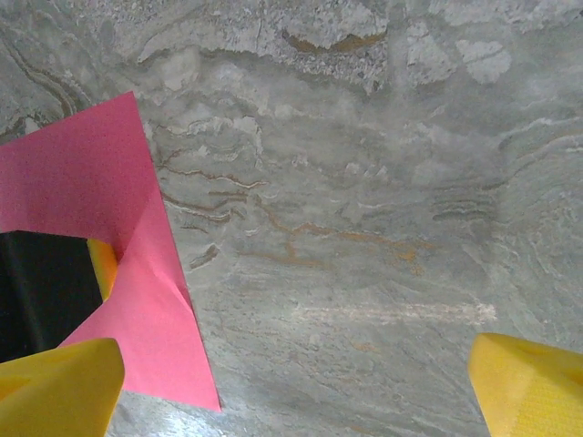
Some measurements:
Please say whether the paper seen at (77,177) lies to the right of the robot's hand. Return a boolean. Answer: False
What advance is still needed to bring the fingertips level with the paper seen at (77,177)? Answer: 14.1 cm along the approach axis.
